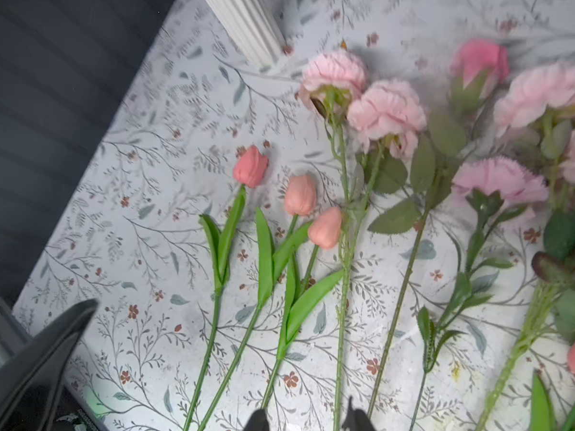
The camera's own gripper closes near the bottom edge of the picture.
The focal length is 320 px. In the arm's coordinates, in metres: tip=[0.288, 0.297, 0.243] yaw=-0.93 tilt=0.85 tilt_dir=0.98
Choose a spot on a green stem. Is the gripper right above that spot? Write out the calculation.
Green stem: pixel (256, 312)
Going straight down, the gripper lands at: (402, 381)
Gap right in the image ≈ -0.154 m
Gap up in the image ≈ 0.065 m
Image right, in the arm's axes = (cos(yaw), sin(yaw)) = (cos(-0.93), sin(-0.93)) = (0.598, -0.802)
Image up, in the arm's axes = (-sin(yaw), cos(yaw)) = (0.802, 0.598)
Move = gap right · image right + gap up · image up = -0.154 · (0.598, -0.802) + 0.065 · (0.802, 0.598) = (-0.040, 0.162) m
Goal = tip + move = (0.288, 0.297) + (-0.040, 0.162) = (0.248, 0.459) m
Length of the move = √((-0.040)² + 0.162²) = 0.167 m
Lined up (within 0.02 m)? 0.167 ≥ 0.02, so no
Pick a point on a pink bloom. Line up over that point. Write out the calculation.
Pink bloom: pixel (388, 112)
Going straight down, the gripper lands at: (402, 381)
Gap right in the image ≈ 0.013 m (as if seen from straight overhead; perspective puts the point's pixel left of the landing spot)
Gap up in the image ≈ 0.230 m
Image right, in the arm's axes = (cos(yaw), sin(yaw)) = (cos(-0.93), sin(-0.93)) = (0.598, -0.802)
Image up, in the arm's axes = (-sin(yaw), cos(yaw)) = (0.802, 0.598)
Move = gap right · image right + gap up · image up = 0.013 · (0.598, -0.802) + 0.230 · (0.802, 0.598) = (0.192, 0.127) m
Goal = tip + move = (0.288, 0.297) + (0.192, 0.127) = (0.480, 0.424) m
Length of the move = √(0.192² + 0.127²) = 0.230 m
Lined up before the move (within 0.02 m)? 0.230 ≥ 0.02, so no
